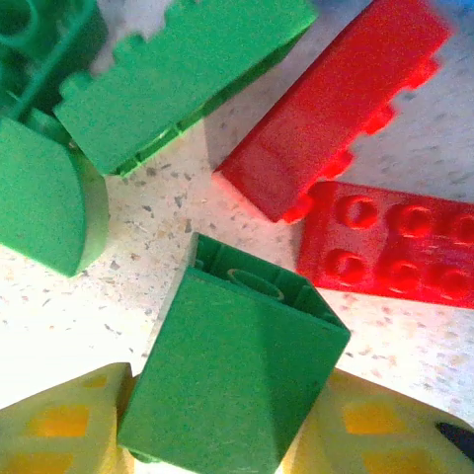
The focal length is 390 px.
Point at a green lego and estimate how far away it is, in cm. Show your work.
Pixel: (250, 343)
Opposite edges: (157, 340), (313, 401)
Apparent span = √((313 - 157)² + (401 - 340)²) = 168 px
Physical span ≈ 3.1 cm
Depth = focal length · physical span / apparent span = 390 · 3.1 / 168 = 7.2 cm
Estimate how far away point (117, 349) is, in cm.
13.1
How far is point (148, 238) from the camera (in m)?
0.126
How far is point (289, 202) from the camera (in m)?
0.096
